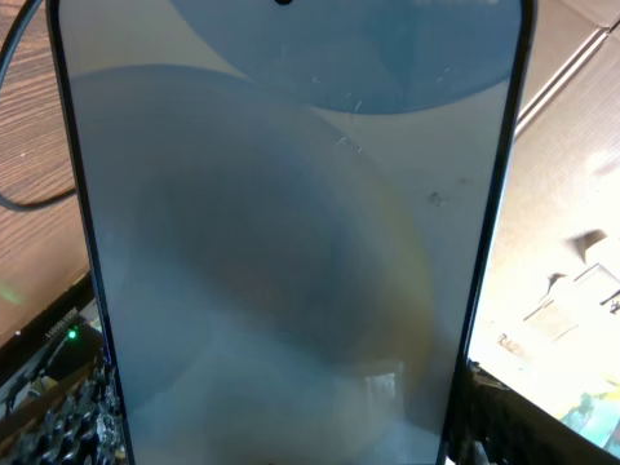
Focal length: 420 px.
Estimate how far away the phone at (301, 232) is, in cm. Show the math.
Actual size ≈ 7.5 cm
Opposite edges: (85, 232), (492, 232)
Size in pixels = 492 − 85 = 407 px
Distance = focal length × actual size / size in pixels = 420 × 7.5 / 407 = 7.7 cm
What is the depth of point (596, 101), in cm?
69.9
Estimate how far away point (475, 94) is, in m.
0.067
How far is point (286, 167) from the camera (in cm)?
7.4
